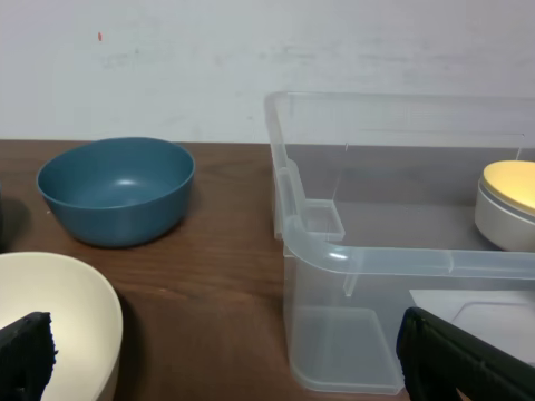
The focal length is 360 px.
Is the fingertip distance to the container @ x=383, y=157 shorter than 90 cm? Yes
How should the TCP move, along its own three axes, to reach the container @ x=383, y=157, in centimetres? Right 18.7 cm, down 6.3 cm, forward 31.7 cm
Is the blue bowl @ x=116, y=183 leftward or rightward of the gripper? Left
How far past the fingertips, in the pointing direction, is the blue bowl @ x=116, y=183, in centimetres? 36.0 cm
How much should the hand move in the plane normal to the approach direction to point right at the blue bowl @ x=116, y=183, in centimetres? Left 13.3 cm, down 11.3 cm
